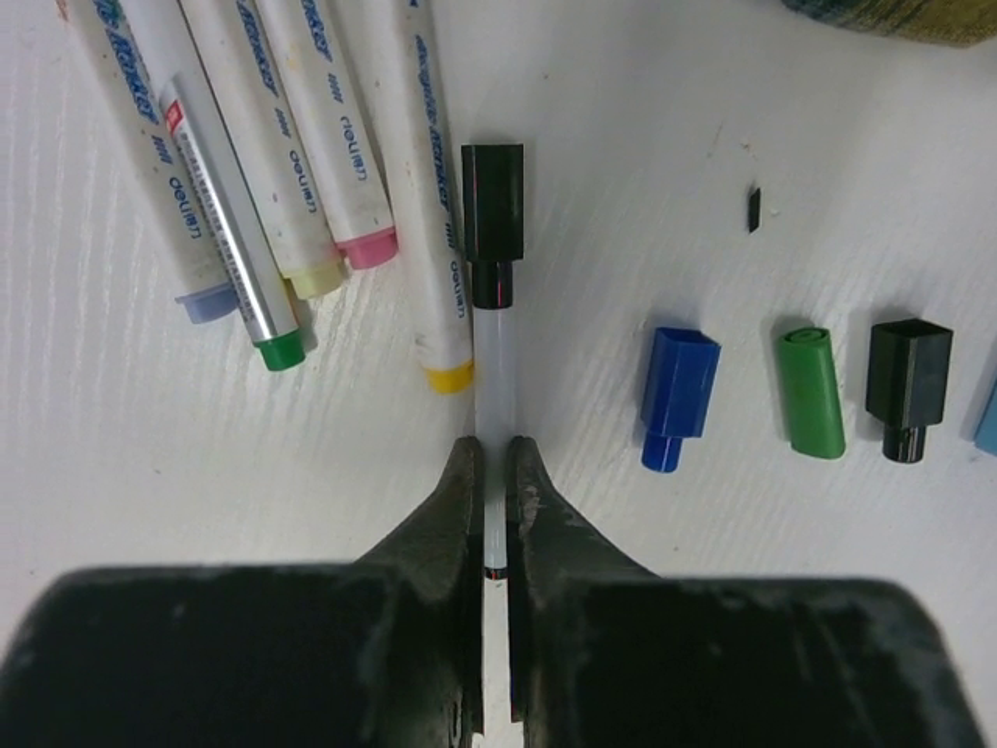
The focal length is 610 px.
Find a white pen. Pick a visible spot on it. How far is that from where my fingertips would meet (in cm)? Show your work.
Where the fingertips would meet: pixel (498, 451), depth: about 14.9 cm
White pen: pixel (410, 125), depth: about 11.6 cm
Ahead = object depth - fingertip depth = 11.6 - 14.9 = -3.3 cm
Right of the fingertips: about -1.6 cm
Down from the fingertips: about -6.7 cm
Total distance = sqrt(ahead^2 + right^2 + down^2) = sqrt((-3.3)^2 + (-1.6)^2 + (-6.7)^2) = 7.6 cm
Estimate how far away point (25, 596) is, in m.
0.16
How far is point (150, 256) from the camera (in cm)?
13.2
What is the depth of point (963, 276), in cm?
14.2
